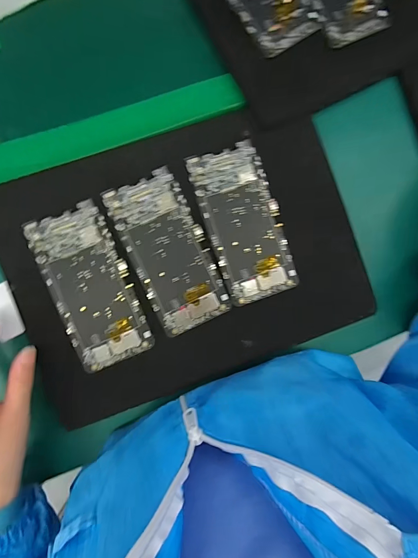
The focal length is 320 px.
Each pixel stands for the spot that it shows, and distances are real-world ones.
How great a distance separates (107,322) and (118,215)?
0.344ft

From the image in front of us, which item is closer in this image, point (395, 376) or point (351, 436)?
point (351, 436)

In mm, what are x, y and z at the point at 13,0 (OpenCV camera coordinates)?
(-198, -282, 324)

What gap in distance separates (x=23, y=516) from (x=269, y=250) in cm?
33.2

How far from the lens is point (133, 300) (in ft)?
1.04

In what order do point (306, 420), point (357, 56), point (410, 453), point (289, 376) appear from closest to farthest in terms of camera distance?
1. point (410, 453)
2. point (306, 420)
3. point (289, 376)
4. point (357, 56)

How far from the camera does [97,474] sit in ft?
0.86

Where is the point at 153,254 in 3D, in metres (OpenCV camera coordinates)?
(-0.055, -0.025, 0.318)

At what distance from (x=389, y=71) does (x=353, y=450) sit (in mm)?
394

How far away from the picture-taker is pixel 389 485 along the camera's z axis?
0.18 meters

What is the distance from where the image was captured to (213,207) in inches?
12.67

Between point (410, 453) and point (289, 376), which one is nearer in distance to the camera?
point (410, 453)

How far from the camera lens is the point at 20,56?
316 mm

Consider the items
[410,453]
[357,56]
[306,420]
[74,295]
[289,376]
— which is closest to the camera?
[410,453]

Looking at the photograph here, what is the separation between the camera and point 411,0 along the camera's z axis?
35.3cm

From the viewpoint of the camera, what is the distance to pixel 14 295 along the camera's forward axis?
311mm

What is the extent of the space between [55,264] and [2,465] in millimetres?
175

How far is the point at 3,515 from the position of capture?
0.894 ft

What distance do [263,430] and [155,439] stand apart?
8.8 cm

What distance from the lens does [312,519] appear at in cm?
16.5

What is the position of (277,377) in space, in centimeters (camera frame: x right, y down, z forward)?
(6.1, 8.7, 28.2)

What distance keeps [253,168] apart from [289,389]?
215mm
